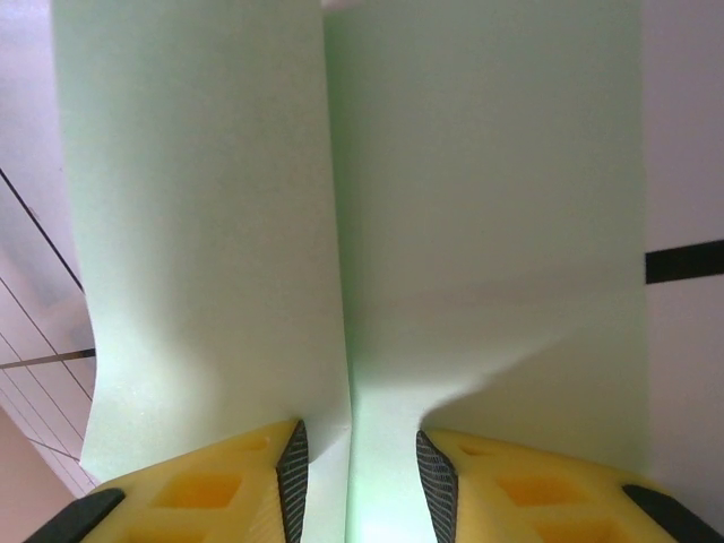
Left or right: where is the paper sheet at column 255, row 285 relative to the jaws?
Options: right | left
left
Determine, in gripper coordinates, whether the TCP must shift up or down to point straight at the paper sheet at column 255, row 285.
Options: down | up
up
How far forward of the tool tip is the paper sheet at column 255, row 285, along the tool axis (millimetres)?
10 mm
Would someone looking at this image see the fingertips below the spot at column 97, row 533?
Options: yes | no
no
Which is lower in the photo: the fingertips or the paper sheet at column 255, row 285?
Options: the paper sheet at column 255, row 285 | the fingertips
the fingertips
